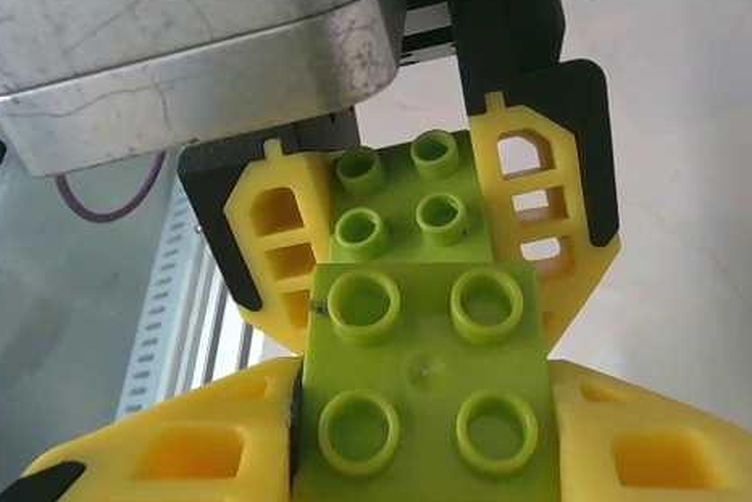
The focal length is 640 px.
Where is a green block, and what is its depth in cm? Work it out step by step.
Position in the image: (428, 412)
Edge pixels: (303, 389), (548, 384)
Span in pixels = √((548 - 303)² + (389 - 384)²) = 245 px
Physical span ≈ 3.0 cm
Distance = focal length · physical span / span in pixels = 640 · 3.0 / 245 = 7.8 cm
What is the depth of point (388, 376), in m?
0.08
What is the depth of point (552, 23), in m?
0.12
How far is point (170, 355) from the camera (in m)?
0.41
